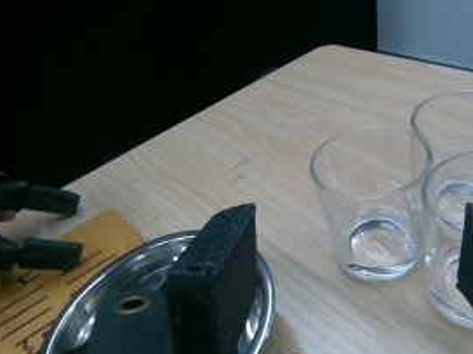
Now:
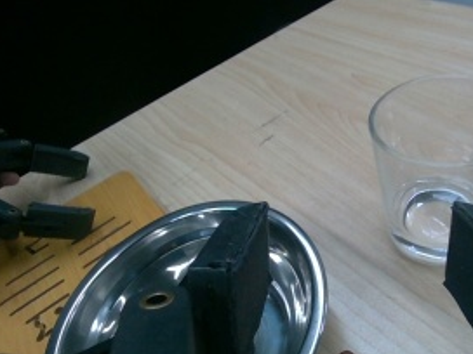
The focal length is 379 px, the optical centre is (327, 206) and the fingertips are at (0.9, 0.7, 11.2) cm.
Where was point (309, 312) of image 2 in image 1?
[259, 319]
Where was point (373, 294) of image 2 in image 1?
[320, 307]
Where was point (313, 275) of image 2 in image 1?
[265, 288]
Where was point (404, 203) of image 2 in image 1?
[349, 232]
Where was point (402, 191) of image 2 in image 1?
[347, 221]
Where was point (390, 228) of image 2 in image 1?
[338, 252]
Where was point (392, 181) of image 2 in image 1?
[337, 213]
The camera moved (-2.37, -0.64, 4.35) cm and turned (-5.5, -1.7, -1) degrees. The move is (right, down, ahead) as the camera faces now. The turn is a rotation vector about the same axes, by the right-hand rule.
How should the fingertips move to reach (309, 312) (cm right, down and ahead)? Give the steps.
In image 1: (259, 319)
Lens distortion: small
Corrected for the turn = (259, 319) rotated by (5.5, 1.7, 1) degrees = (270, 279)
Shift in x = 270 - 309 = -39 px
Pixels from centre = 270 - 327 = -57 px
Depth = (focal length * move right - pixels from centre * move ahead) / shift = (379 * (-2.37) - (-57) * 4.35) / (-39) = (-898.23 - (-247.95)) / (-39) = -650.28 / (-39) = 16.7 cm
Right of the camera = (x - centre x) * depth / focal length = (309 - 327) * 16.7 / 379 = -0.8 cm
Down from the camera = (y - centre y) * depth / focal length = (312 - 206) * 16.7 / 379 = 4.7 cm
Offset = (right, down, depth) - fingertips = (-0.8, 4.7, 16.7) - (0.9, 0.7, 11.2) = (-1.7, 4.0, 5.5) cm
Would the fingertips close on that exact spot? no
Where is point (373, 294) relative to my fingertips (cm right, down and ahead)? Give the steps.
In image 1: (320, 307)
Lens distortion: small
Corrected for the turn = (320, 307) rotated by (5.5, 1.7, 1) degrees = (330, 269)
Shift in x = 330 - 373 = -43 px
Pixels from centre = 330 - 327 = 3 px
Depth = (focal length * move right - pixels from centre * move ahead) / shift = (379 * (-2.37) - 3 * 4.35) / (-43) = (-898.23 - 13.05) / (-43) = -911.28 / (-43) = 21.2 cm
Right of the camera = (x - centre x) * depth / focal length = (373 - 327) * 21.2 / 379 = 2.6 cm
Down from the camera = (y - centre y) * depth / focal length = (294 - 206) * 21.2 / 379 = 4.9 cm
Offset = (right, down, depth) - fingertips = (2.6, 4.9, 21.2) - (0.9, 0.7, 11.2) = (1.7, 4.2, 10.0) cm
Would the fingertips close on that exact spot? no
